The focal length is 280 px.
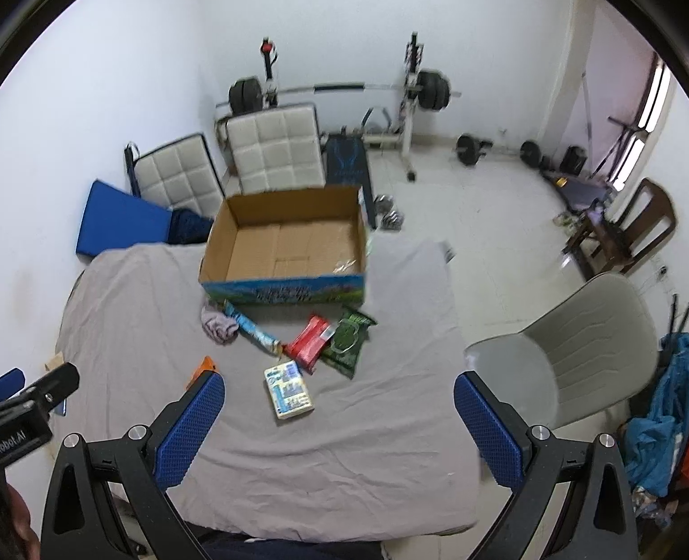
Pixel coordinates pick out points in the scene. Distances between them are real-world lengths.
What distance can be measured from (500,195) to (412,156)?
813 mm

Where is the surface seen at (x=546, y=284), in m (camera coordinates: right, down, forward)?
(1.338, 0.009, 1.467)

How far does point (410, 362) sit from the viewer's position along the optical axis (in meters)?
0.524

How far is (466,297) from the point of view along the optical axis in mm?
1420

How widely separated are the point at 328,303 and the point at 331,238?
189 millimetres

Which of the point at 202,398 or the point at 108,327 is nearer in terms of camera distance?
the point at 202,398

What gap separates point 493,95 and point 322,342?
255.2cm

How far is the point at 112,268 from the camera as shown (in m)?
0.652

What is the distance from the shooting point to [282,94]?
1754 mm

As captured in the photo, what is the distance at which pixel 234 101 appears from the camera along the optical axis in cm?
145.5

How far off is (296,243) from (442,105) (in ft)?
5.288

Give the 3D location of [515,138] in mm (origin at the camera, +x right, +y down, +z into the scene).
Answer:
(1711, -1436, 2117)

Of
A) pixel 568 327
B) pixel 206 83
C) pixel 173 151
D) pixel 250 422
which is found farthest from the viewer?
pixel 206 83

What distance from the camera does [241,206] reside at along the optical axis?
2.126ft

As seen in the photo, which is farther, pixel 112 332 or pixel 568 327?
pixel 568 327

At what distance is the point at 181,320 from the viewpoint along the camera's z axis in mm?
575

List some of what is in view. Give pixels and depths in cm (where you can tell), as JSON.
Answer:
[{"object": "orange bag", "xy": [202, 368]}, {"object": "cloth", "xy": [219, 325], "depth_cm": 54.4}]

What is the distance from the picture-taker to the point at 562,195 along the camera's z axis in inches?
75.66
